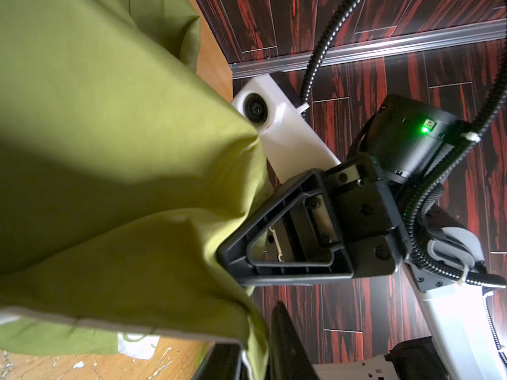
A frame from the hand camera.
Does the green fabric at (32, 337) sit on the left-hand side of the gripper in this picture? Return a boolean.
True
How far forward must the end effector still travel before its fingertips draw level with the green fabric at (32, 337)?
Around 3.0 centimetres.
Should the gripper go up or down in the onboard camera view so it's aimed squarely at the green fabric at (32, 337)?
Down.
